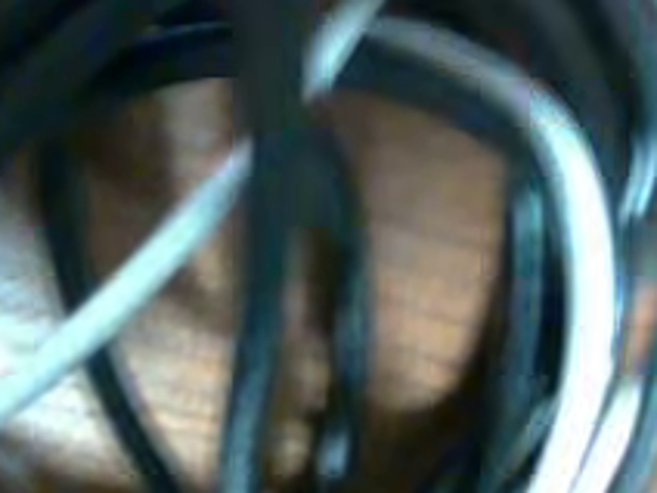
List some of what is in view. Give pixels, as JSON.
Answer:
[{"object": "white cord", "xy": [602, 212]}]

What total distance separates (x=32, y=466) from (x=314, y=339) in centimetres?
3.8

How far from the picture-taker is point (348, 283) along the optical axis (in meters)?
0.12

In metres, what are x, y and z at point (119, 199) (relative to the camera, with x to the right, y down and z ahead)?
(-0.023, -0.005, 0.109)

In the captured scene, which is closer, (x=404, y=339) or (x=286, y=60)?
(x=286, y=60)

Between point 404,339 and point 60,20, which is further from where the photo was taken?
point 404,339

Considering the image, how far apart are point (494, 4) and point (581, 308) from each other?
39 mm

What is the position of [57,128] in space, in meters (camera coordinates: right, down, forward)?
(-0.027, -0.012, 0.099)

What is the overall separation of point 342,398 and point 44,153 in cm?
5.0

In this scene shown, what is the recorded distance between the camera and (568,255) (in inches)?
4.78

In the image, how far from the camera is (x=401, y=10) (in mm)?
107

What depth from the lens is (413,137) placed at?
120 mm

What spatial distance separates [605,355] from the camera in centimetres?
12.6

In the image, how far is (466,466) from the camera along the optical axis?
5.41 inches

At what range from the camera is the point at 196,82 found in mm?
100

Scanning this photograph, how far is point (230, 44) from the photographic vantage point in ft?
0.32

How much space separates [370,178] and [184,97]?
0.03m
